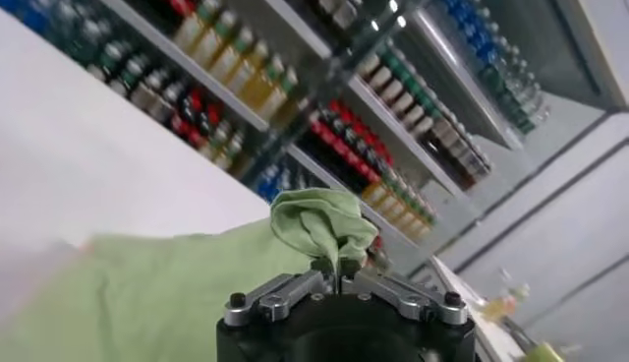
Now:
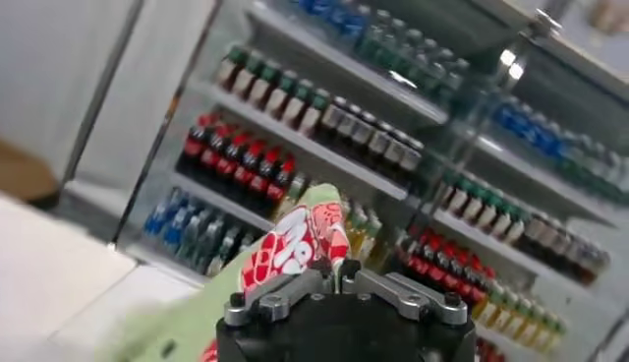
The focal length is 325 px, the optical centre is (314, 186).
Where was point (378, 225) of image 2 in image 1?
[294, 81]
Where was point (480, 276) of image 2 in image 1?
[379, 160]
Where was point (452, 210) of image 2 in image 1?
[373, 85]
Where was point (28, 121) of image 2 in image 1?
out of view
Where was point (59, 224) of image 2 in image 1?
out of view
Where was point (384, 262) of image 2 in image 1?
[291, 120]
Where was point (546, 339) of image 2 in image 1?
[418, 227]
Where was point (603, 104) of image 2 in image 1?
[544, 17]
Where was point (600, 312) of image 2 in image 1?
[466, 211]
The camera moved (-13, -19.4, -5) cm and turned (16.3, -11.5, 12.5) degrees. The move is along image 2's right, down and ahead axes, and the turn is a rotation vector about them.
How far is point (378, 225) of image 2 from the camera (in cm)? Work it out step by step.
In image 1: (294, 81)
Lens distortion: small
With the camera's turn undone = (294, 81) rotated by (-16.3, 11.5, -12.5) degrees = (347, 176)
Parallax in y = 176 − 225 = -49 px
Pixels from centre = 176 − 186 = -10 px
Depth = (focal length × move down − pixels from centre × move ahead) ÷ parallax = (325 × (-19.4) − (-10) × (-5)) ÷ (-49) = (-6305 − 50) ÷ (-49) = -6355 ÷ (-49) = 129.7 cm
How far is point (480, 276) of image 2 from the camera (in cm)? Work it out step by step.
In image 1: (379, 160)
Lens distortion: small
With the camera's turn undone = (379, 160) rotated by (-16.3, 11.5, -12.5) degrees = (454, 232)
Parallax in y = 232 − 276 = -44 px
Pixels from centre = 232 − 186 = 46 px
Depth = (focal length × move down − pixels from centre × move ahead) ÷ parallax = (325 × (-19.4) − 46 × (-5)) ÷ (-44) = (-6305 − (-230)) ÷ (-44) = -6075 ÷ (-44) = 138.1 cm
